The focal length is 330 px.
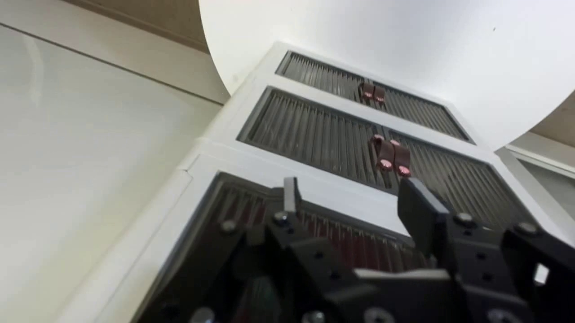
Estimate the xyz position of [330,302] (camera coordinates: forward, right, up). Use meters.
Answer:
(0.079, 0.010, -0.033)

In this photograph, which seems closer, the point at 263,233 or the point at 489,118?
the point at 263,233

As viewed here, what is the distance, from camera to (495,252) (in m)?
0.099

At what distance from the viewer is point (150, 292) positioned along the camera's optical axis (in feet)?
0.641

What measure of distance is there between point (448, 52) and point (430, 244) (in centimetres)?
75.0

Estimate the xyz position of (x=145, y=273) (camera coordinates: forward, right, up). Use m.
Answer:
(0.203, -0.088, -0.069)

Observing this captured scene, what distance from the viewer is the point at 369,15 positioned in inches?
29.38

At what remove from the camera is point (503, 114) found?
2.662 feet

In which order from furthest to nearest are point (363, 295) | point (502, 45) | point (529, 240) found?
point (502, 45)
point (529, 240)
point (363, 295)

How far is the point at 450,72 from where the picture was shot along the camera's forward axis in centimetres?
78.0

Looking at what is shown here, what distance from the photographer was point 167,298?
0.084 m

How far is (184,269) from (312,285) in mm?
36

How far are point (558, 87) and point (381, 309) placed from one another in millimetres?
942

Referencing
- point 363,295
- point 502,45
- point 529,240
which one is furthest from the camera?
point 502,45

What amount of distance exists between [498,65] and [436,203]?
0.785 meters

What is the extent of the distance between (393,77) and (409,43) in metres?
0.084

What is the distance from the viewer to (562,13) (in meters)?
0.693

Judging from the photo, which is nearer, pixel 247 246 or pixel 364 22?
pixel 247 246

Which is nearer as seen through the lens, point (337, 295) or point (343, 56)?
point (337, 295)

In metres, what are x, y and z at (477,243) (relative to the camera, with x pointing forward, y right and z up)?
(0.105, 0.061, -0.026)

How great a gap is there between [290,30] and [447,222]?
2.431 feet

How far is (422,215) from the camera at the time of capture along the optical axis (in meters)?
0.147

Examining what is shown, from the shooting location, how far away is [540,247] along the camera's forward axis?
0.358 ft
